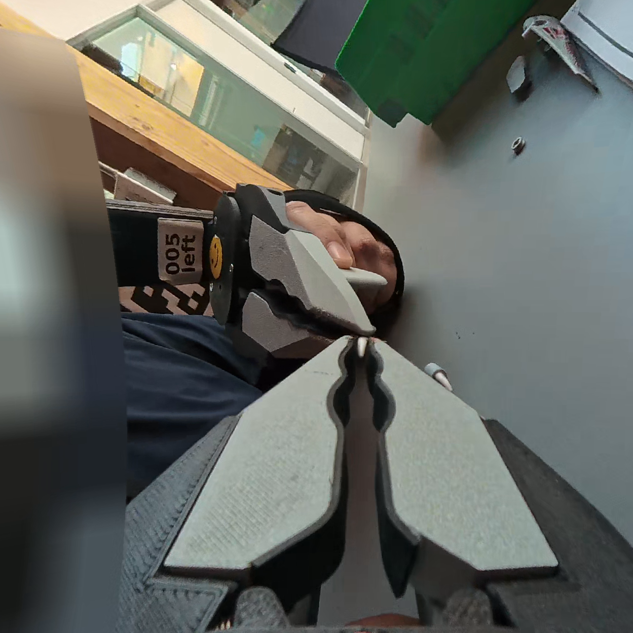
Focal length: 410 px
the spot at (128, 14) depth estimate:
161 inches
the spot at (198, 119) z-depth:
183 inches
est. distance the spot at (512, 304) to the spot at (355, 473):
5 inches
the spot at (301, 339) distance to camera:
7 inches
the spot at (355, 473) camera distance:
9 inches
